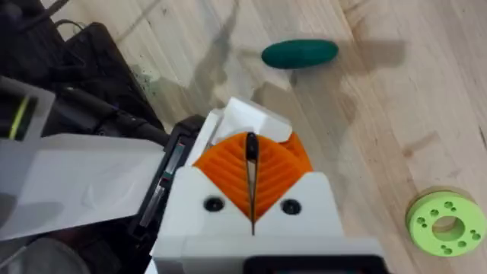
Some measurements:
The dark green vegetable @ (x=300, y=53) length? No need to be exact. Use a full sentence. End to end, the dark green vegetable @ (x=300, y=53) spans about 9cm.
Please check if the dark green vegetable @ (x=300, y=53)'s width goes beyond 6cm. no
